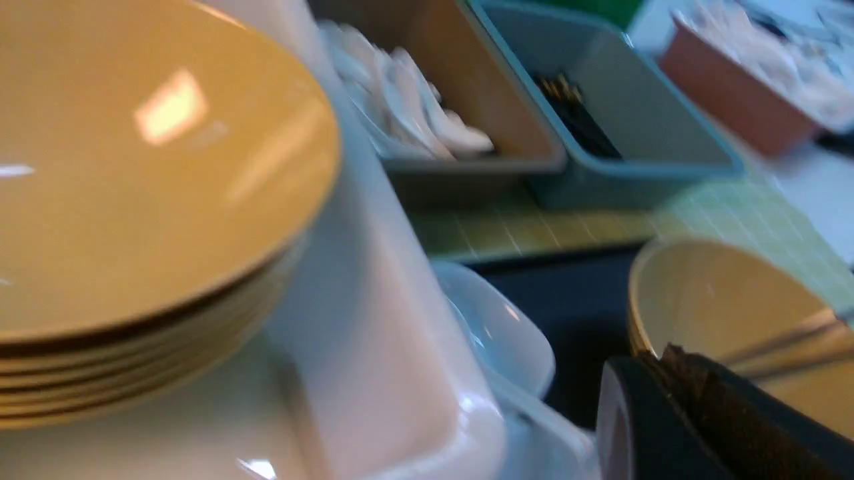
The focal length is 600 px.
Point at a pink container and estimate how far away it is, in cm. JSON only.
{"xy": [730, 94], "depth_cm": 88.5}
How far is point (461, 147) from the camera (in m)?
0.536
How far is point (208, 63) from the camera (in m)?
0.304
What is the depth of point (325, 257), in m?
0.307
